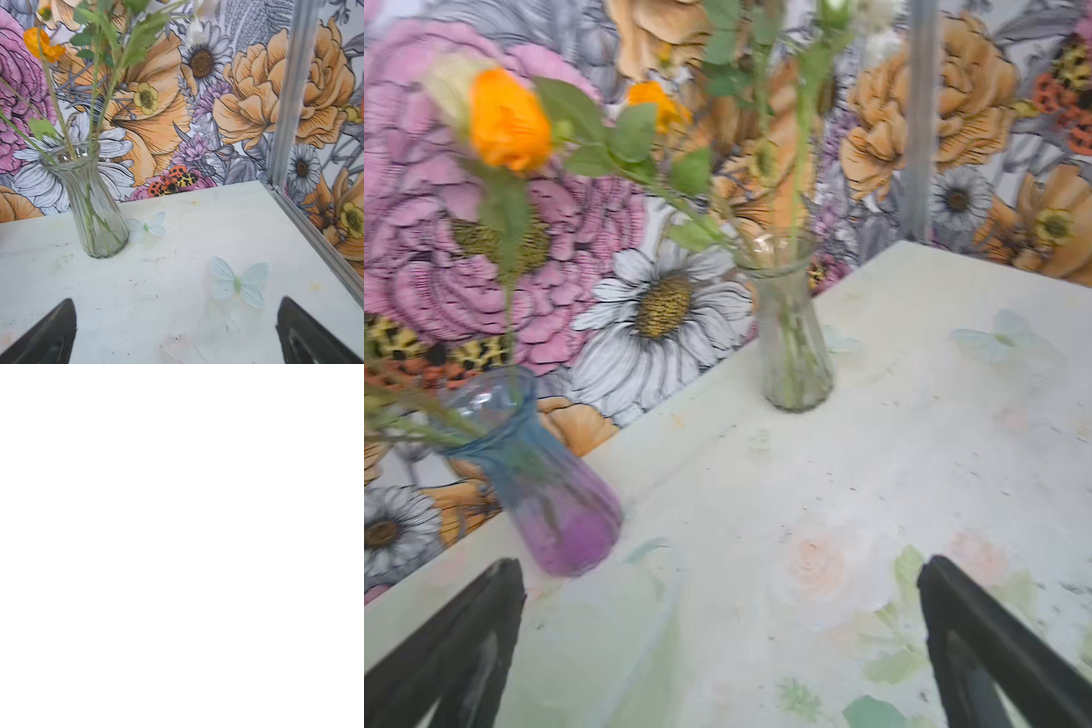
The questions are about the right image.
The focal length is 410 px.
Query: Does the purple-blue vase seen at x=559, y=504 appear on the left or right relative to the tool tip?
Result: left
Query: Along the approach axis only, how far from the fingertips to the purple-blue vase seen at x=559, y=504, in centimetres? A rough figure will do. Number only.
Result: 26
